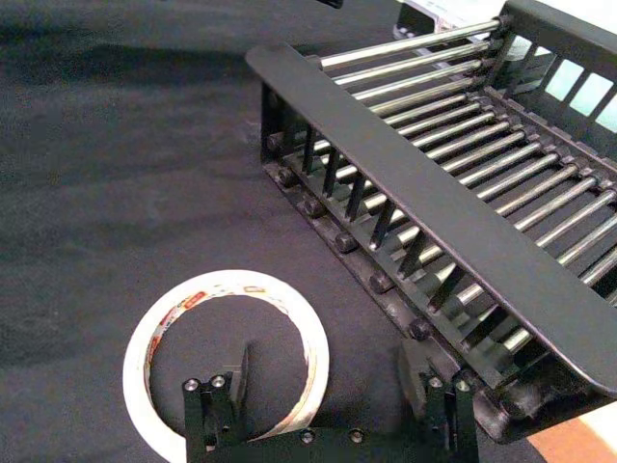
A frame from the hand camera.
The direct distance between the spot at (254,271) and the crate @ (424,203) works out to 11cm.
Taking depth into account, the spot at (33,389) and the spot at (514,261) are 20cm apart.
The spot at (504,337) sits 19cm from the camera.
